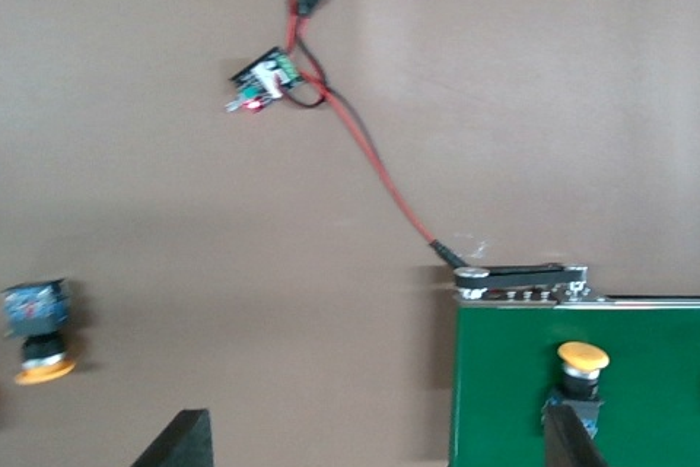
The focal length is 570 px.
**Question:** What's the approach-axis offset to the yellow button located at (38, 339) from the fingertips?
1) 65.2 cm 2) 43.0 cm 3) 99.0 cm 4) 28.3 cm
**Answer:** 4

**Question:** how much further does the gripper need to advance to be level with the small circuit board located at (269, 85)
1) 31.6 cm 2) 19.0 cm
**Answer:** 1

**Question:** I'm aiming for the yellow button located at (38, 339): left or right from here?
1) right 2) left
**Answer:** 2

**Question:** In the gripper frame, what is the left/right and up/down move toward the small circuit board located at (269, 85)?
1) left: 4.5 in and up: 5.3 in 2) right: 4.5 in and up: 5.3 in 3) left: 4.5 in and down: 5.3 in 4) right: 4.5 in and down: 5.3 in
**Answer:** 1

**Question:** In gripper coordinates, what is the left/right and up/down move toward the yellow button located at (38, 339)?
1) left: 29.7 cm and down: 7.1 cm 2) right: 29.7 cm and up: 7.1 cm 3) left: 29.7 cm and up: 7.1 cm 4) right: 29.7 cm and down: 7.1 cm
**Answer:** 1

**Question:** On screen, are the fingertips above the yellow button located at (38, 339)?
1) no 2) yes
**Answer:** 1

